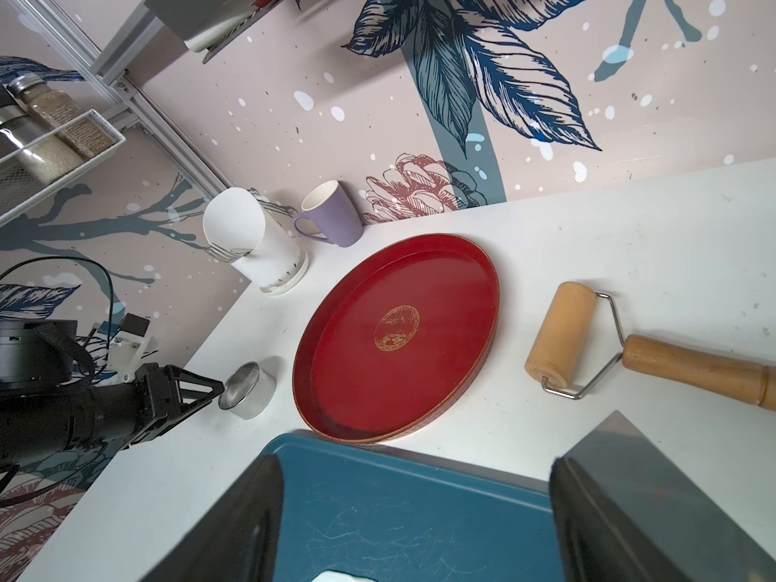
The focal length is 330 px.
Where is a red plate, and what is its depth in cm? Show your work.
Pixel: (398, 334)
Endpoints: (311, 427), (484, 253)
Size in the image = sqrt((484 - 311)**2 + (427 - 253)**2) = 245 px
Physical size ~ 29.4 cm
Distance from the camera = focal length * physical size / size in the image = 330 * 29.4 / 245 = 39.6 cm
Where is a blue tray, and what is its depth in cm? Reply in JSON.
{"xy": [382, 518], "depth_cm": 29.8}
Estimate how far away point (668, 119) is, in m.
0.395
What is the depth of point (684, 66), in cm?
36.0
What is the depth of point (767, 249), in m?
0.305
